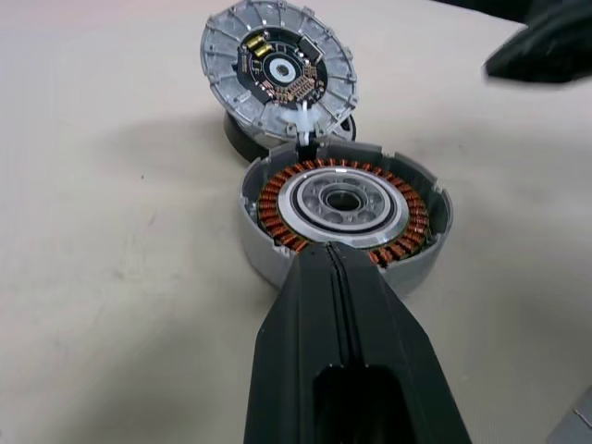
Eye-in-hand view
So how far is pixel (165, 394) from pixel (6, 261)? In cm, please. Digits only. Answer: 9.4
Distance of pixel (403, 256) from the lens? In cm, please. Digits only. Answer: 14.0
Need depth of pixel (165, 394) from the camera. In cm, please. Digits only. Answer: 11.0
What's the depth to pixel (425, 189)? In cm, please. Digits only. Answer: 16.8
